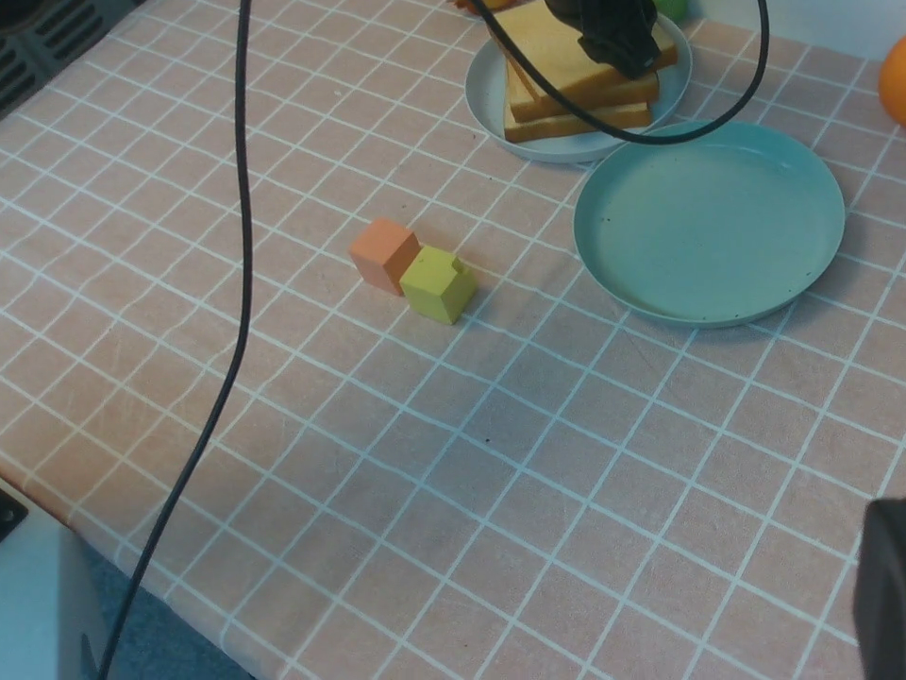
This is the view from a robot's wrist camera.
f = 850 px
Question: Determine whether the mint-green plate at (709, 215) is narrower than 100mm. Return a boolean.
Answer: false

